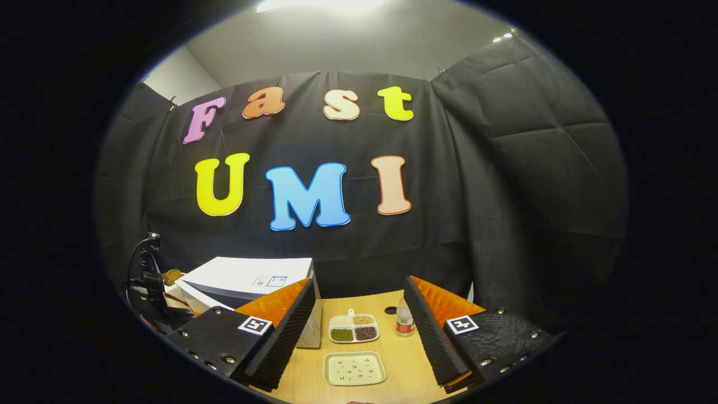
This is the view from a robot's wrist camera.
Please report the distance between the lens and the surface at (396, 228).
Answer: about 82.2 cm
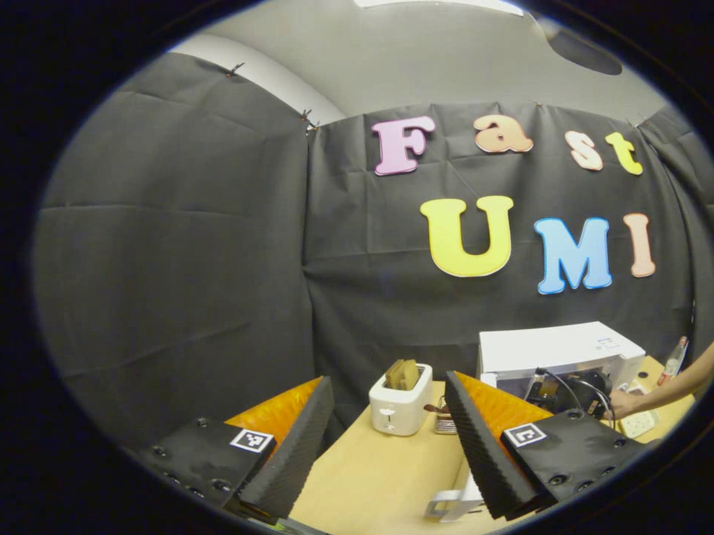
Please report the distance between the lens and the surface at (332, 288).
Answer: about 98.2 cm
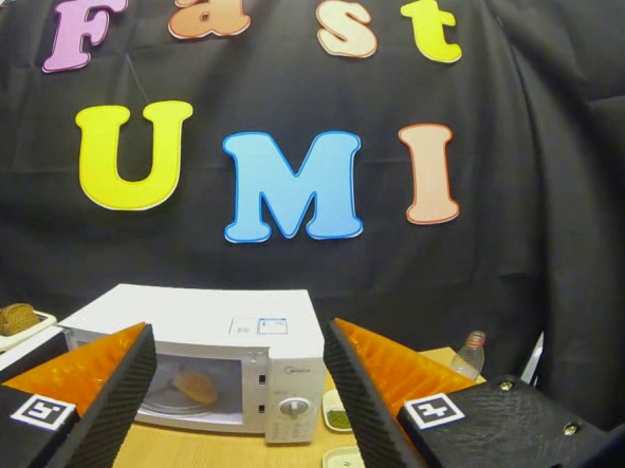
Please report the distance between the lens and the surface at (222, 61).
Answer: about 75.7 cm
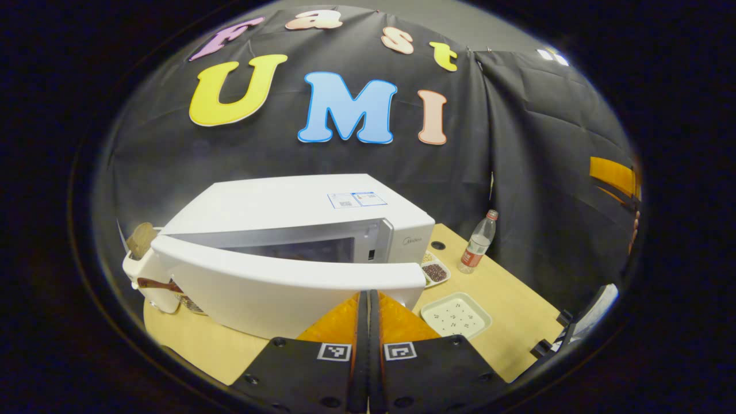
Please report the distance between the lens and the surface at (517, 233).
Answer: about 69.4 cm
